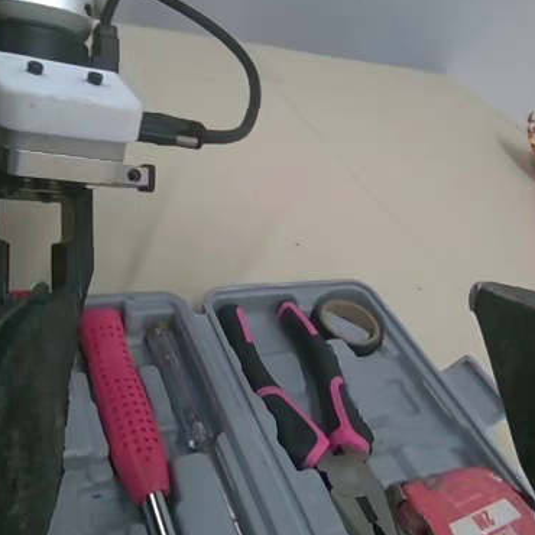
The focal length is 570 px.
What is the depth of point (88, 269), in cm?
24.8
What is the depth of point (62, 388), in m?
0.089
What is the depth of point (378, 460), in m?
0.267
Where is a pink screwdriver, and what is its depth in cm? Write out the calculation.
Location: (125, 408)
Opposite edges: (117, 471), (166, 458)
Size in pixels = √((166 - 117)² + (471 - 458)²) = 51 px
Physical size ≈ 2.0 cm
Depth = focal length · physical size / size in pixels = 570 · 2.0 / 51 = 22.4 cm
